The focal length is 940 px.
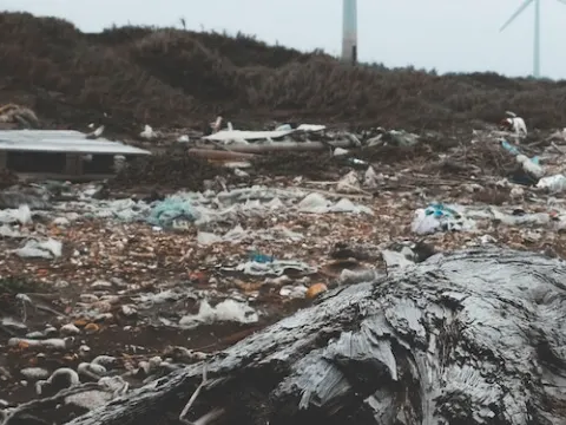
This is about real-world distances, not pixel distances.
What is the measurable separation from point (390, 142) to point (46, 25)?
7.43m

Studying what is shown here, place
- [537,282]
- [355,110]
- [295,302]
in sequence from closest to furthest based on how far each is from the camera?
[537,282], [295,302], [355,110]

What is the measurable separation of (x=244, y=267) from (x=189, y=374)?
8.83 ft

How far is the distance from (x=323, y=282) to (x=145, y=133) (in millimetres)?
5976

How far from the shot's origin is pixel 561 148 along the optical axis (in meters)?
10.4

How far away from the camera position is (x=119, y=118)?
1073 centimetres

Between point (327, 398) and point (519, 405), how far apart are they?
0.46 metres

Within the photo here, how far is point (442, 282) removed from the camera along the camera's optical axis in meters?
2.17

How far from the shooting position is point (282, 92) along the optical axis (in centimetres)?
1321

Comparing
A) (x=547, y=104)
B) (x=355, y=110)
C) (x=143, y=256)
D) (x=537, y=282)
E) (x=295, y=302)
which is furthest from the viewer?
(x=547, y=104)

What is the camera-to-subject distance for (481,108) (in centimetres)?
1356

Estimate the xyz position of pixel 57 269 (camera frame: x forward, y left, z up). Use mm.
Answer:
(4453, 953, -250)

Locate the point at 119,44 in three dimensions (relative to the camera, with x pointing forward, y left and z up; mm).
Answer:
(16655, 2604, 2787)

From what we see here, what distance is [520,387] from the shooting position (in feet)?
6.21

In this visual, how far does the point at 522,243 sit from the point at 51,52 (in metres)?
9.98

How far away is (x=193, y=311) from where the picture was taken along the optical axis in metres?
3.85

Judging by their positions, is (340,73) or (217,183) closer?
(217,183)

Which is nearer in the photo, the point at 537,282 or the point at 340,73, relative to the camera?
the point at 537,282

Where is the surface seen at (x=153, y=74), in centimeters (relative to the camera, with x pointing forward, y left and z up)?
(1413, 175, 195)

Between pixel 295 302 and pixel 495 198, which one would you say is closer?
pixel 295 302

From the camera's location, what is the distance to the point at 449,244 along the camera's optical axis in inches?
198

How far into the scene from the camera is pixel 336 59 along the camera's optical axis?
17.5 meters

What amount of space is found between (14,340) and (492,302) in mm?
1838
